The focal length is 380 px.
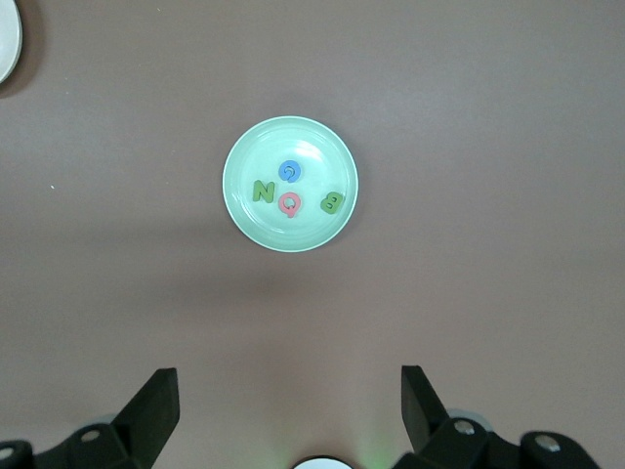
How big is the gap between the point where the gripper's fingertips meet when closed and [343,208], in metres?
0.418

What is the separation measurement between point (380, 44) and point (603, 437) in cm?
75.1

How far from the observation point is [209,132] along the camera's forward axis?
1.852 ft

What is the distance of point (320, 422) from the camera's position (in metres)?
0.657

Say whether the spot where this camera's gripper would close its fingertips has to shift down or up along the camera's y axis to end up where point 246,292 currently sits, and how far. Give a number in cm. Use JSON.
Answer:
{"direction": "down", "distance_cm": 3.2}

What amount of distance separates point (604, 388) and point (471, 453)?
73.2 cm

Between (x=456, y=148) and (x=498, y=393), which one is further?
(x=498, y=393)

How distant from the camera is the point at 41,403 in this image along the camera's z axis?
2.166ft

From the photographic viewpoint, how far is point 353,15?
0.528 m

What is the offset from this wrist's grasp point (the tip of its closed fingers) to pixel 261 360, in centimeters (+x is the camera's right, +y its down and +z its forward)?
(-7.9, 14.9, 47.1)

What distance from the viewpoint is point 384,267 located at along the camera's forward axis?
599 millimetres

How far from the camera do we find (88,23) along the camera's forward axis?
21.20 inches

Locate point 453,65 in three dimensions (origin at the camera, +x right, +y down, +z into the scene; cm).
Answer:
(19.9, -24.4, 53.9)

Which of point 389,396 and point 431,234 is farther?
point 389,396

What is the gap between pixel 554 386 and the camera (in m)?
0.634

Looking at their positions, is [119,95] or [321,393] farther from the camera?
[321,393]

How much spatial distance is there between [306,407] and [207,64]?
0.574 metres

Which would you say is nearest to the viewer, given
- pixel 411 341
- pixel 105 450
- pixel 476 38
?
pixel 105 450

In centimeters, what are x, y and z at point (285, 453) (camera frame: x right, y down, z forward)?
(-5.2, 38.9, 67.1)

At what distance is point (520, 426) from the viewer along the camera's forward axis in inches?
25.60

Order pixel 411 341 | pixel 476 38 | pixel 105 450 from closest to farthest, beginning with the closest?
pixel 105 450 → pixel 476 38 → pixel 411 341

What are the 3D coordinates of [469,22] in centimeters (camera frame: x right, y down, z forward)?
(21.8, -30.0, 52.7)

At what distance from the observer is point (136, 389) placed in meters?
0.650

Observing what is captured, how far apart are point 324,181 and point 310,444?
461 millimetres

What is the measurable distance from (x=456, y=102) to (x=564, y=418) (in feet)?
1.857

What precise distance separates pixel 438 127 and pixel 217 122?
328 mm

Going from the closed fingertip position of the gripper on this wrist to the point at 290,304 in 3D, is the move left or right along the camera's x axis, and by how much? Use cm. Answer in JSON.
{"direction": "left", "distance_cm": 2.8}
